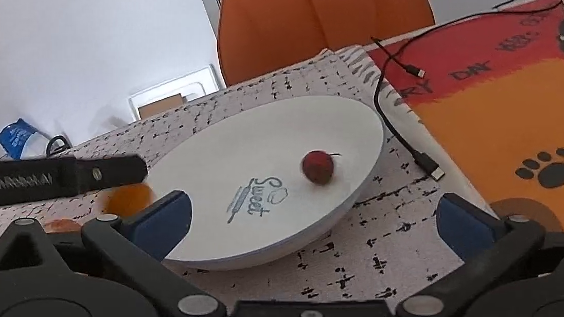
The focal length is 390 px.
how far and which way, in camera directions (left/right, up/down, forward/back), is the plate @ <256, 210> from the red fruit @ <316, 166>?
0.045 m left / 0.034 m down / 0.002 m forward

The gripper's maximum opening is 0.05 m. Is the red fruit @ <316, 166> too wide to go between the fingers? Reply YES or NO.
NO

